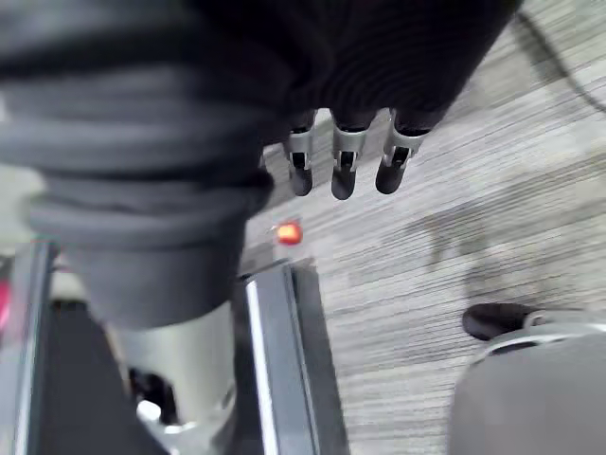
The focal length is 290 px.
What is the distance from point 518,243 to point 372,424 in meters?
0.438

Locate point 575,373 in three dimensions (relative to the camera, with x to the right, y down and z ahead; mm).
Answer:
(168, 81, 170)

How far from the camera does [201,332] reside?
0.071 meters

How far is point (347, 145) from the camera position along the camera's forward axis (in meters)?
0.151

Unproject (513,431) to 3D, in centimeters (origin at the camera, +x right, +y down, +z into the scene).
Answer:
(12.7, 11.2, 16.5)

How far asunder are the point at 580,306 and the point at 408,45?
616 mm

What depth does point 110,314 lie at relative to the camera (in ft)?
0.212

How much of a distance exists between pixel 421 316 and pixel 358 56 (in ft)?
1.917

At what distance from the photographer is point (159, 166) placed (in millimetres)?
48

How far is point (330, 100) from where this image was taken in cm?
7.1

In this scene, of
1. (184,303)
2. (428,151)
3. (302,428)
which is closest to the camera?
(184,303)

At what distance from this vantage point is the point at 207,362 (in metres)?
0.076

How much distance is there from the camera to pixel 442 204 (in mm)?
579

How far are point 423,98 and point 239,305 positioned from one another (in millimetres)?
560

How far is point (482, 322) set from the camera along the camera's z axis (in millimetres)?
479

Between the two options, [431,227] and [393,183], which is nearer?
[393,183]

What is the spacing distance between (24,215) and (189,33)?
58 millimetres

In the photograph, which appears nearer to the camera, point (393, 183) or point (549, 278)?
point (393, 183)

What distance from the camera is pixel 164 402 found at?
0.256 feet

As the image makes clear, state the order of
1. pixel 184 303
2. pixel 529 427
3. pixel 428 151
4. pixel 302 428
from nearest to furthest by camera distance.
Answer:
pixel 184 303 < pixel 529 427 < pixel 302 428 < pixel 428 151

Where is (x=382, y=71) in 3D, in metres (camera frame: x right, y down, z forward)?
(0.020, -0.038, 0.066)

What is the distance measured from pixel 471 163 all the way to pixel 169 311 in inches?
25.52

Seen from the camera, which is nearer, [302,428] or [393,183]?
[393,183]
